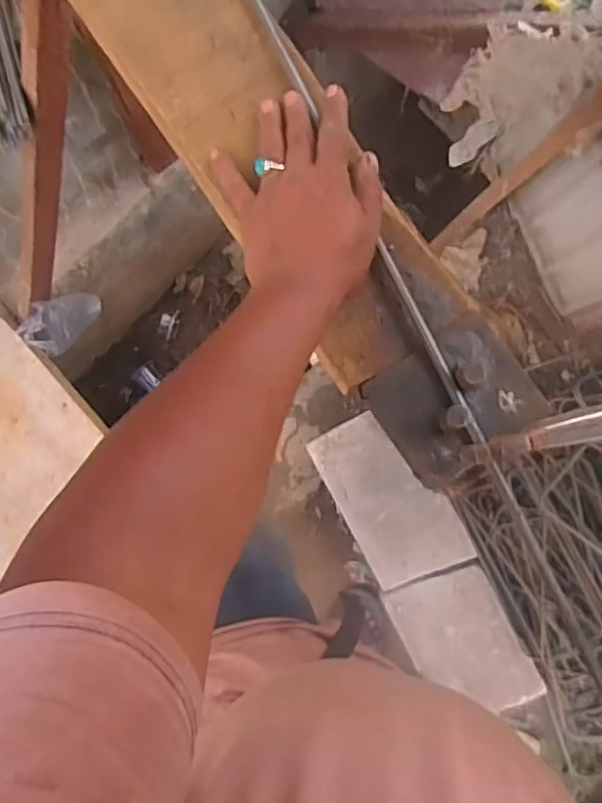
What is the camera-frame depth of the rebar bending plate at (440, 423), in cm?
43.2
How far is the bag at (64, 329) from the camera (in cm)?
145.7
